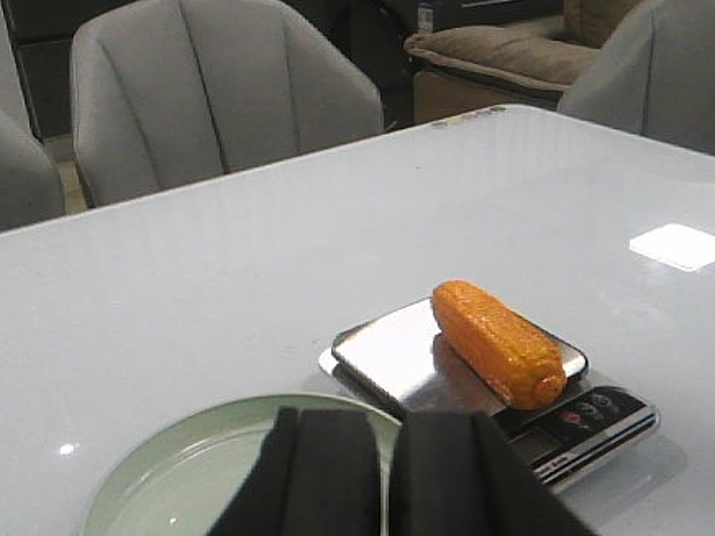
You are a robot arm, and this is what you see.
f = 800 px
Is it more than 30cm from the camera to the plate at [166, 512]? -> Yes
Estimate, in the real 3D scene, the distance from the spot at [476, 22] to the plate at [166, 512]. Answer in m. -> 1.897
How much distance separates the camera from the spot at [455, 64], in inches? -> 75.9
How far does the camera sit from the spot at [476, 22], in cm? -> 213.7
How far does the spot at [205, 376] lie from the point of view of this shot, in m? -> 0.610
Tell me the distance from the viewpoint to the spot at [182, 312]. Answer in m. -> 0.698
